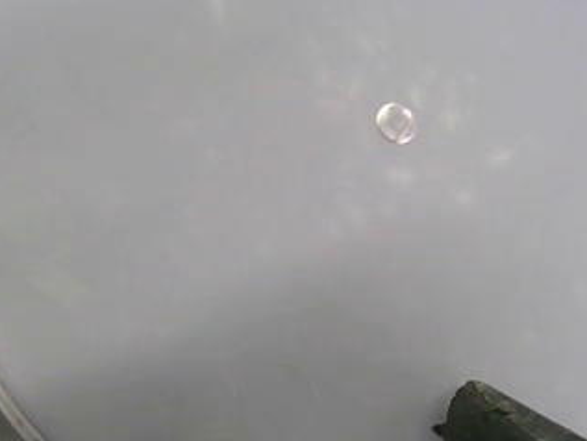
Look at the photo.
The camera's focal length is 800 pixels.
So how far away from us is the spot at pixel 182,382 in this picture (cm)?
13.4 cm

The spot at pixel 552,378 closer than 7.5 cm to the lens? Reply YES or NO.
NO

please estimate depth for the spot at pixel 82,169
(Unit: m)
0.141 m

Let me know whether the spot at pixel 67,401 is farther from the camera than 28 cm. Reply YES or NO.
NO

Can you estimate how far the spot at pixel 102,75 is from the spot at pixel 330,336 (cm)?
6.3 cm

